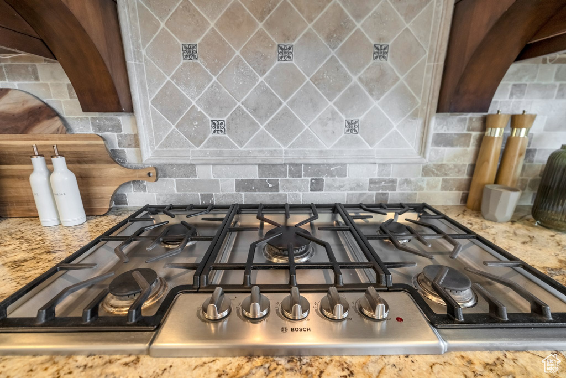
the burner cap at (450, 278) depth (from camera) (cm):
60
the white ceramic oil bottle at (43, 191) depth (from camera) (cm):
85
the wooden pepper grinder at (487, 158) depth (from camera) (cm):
94
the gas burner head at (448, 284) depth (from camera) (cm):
58
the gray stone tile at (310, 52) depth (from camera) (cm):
88
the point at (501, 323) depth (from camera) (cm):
52
